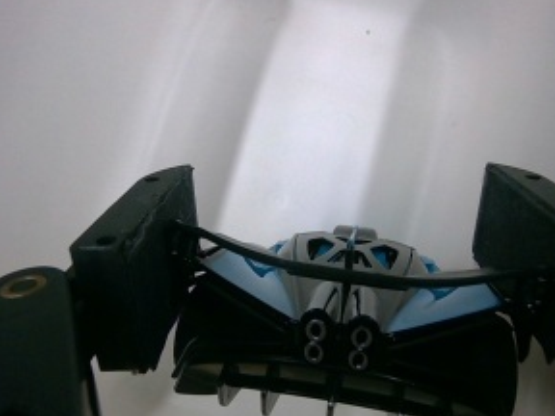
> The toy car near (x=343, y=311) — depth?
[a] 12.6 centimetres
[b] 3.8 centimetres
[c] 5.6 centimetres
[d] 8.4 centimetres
[d]
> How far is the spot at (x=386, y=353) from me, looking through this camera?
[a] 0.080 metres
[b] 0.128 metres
[a]
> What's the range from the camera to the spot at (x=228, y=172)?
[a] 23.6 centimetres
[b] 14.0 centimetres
[a]
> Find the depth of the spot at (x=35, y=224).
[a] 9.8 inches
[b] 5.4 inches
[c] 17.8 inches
[a]
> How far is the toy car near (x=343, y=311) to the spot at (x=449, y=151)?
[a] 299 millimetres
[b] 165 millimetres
[b]
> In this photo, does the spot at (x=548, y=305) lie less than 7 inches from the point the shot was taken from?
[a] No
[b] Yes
[b]
